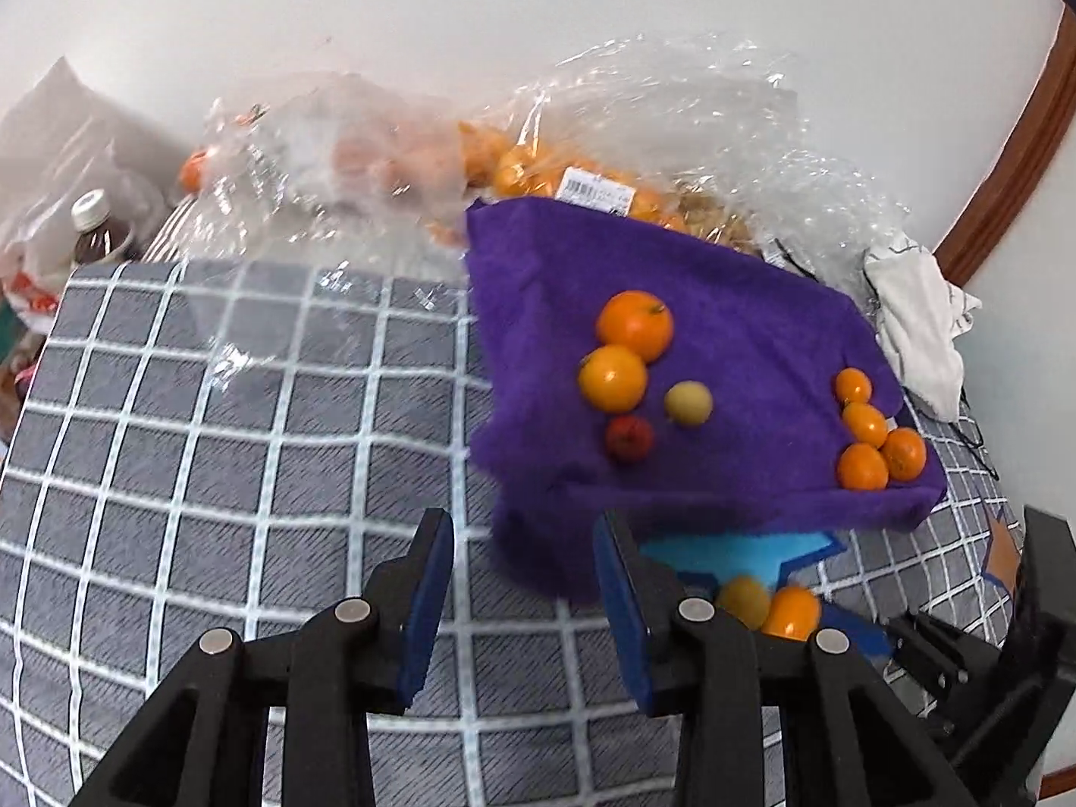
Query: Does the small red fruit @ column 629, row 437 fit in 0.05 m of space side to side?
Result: Yes.
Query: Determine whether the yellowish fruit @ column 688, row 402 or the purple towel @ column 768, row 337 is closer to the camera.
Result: The yellowish fruit.
